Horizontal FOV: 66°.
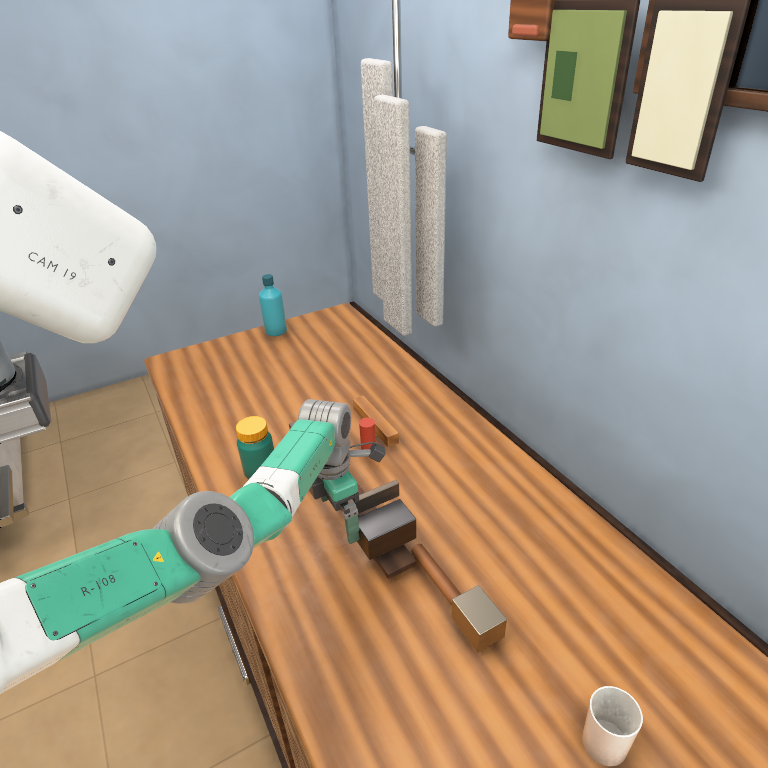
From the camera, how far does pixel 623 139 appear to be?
1.658 metres

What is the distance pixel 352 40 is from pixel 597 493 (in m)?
2.343

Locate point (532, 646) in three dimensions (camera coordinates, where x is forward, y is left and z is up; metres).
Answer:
(0.950, -0.241, -0.426)

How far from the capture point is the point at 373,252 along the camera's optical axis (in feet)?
8.334

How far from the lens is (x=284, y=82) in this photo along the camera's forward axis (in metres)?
2.936

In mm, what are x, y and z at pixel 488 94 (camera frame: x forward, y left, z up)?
(2087, -372, 1032)

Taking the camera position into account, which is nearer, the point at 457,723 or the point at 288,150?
the point at 457,723

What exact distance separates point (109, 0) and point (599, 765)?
305.1 centimetres

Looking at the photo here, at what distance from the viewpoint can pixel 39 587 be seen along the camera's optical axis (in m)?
0.498

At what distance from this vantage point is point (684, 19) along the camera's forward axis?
4.269ft

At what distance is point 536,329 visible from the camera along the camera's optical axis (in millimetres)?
2247

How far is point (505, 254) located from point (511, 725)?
1.763 metres

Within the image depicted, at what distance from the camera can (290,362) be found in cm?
170.7

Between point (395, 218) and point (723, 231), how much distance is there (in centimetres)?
110.8

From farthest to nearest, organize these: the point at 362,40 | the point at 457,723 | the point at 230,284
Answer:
the point at 230,284 → the point at 362,40 → the point at 457,723

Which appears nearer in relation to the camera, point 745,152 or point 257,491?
point 257,491

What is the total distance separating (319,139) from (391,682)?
2893mm

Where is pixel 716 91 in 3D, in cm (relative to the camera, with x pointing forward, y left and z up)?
(129.7, -73.7, 64.8)

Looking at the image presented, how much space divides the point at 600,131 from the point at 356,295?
2.252 meters

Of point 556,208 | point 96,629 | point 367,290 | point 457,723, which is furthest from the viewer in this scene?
point 367,290

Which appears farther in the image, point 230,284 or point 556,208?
point 230,284

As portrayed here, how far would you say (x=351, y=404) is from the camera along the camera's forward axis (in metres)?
1.523

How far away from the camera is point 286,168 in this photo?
3147 millimetres
